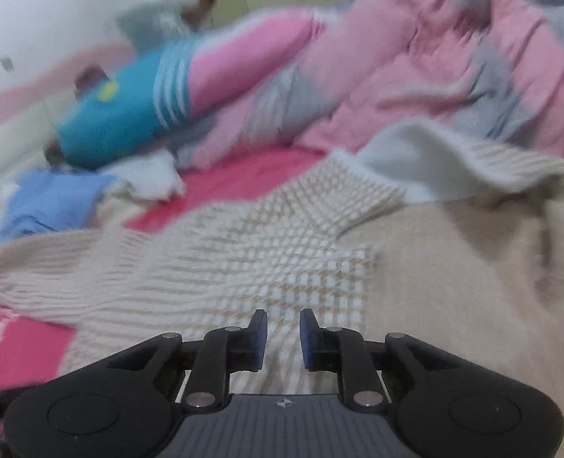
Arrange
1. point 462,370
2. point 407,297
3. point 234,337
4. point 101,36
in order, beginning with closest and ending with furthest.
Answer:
point 462,370, point 234,337, point 407,297, point 101,36

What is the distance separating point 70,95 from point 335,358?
1.378 metres

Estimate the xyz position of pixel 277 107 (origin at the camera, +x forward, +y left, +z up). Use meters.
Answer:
(0.494, 0.008, 0.220)

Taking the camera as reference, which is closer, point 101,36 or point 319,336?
point 319,336

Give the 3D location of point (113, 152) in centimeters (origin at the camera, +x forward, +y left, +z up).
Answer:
(57.9, 38.9, 18.2)

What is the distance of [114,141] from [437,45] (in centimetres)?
70.0

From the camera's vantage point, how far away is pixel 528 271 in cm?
15.8

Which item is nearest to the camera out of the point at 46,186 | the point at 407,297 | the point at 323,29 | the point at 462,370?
the point at 462,370

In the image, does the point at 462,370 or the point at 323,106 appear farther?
the point at 323,106

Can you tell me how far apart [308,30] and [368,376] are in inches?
25.63

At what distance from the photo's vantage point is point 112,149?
0.573 m

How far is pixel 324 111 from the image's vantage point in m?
0.480

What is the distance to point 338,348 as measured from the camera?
0.279ft

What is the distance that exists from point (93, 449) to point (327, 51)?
60.0cm

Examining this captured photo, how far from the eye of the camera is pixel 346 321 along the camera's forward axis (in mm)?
177

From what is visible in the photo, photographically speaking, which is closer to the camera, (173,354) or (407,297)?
(173,354)

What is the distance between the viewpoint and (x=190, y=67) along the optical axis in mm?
514

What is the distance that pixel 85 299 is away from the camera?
10.30 inches

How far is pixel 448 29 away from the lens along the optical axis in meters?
0.399

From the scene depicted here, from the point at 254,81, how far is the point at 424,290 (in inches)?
20.14

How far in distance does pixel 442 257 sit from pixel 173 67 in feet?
1.976

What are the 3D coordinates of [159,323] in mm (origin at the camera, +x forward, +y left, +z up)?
(214, 101, -76)

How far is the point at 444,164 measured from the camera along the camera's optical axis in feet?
0.866
